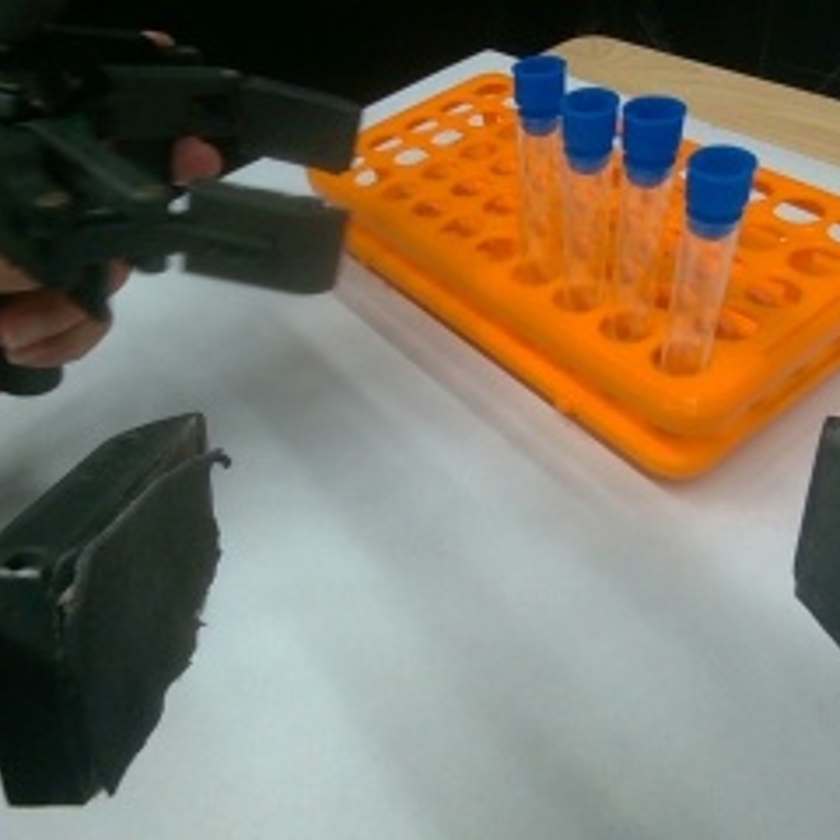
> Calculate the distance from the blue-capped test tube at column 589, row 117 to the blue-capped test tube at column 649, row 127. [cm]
1.9
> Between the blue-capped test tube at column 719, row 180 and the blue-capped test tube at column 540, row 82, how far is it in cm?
7.1
